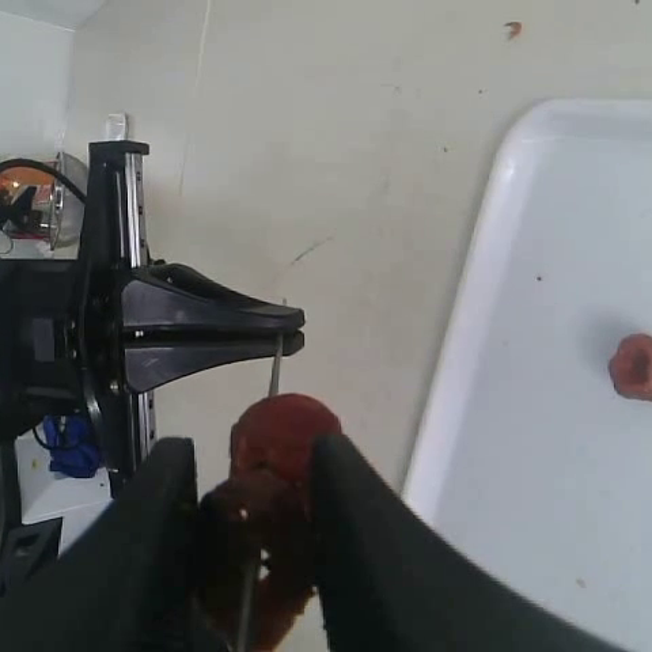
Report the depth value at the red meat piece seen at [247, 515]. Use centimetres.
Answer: roughly 10.9 cm
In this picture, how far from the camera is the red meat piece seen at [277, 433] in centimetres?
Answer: roughly 13.1 cm
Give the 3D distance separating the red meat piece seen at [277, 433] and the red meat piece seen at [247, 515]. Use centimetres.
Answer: roughly 2.4 cm
